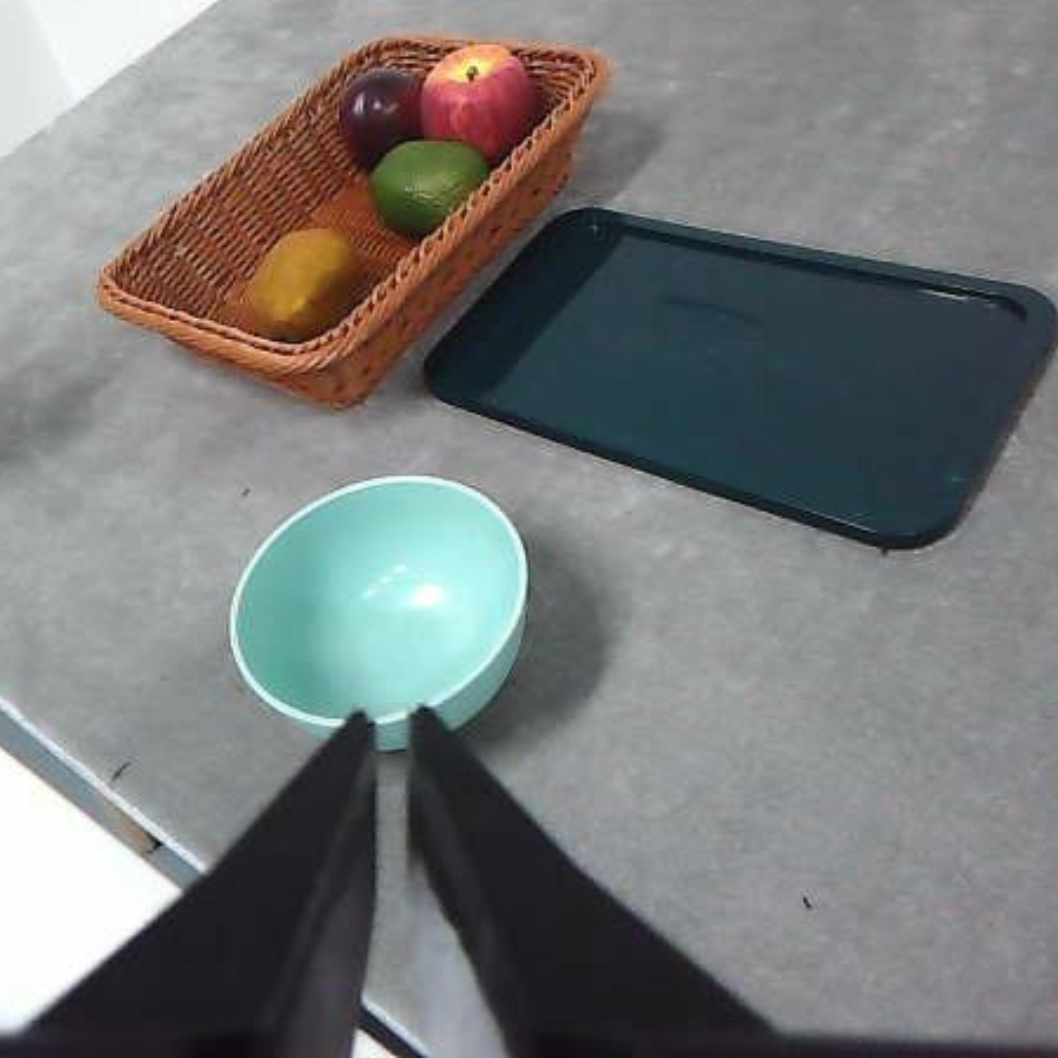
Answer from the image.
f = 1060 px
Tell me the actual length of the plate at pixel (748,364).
~10.7 inches.

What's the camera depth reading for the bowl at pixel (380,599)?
~18.2 inches.

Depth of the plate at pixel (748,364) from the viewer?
~20.1 inches.

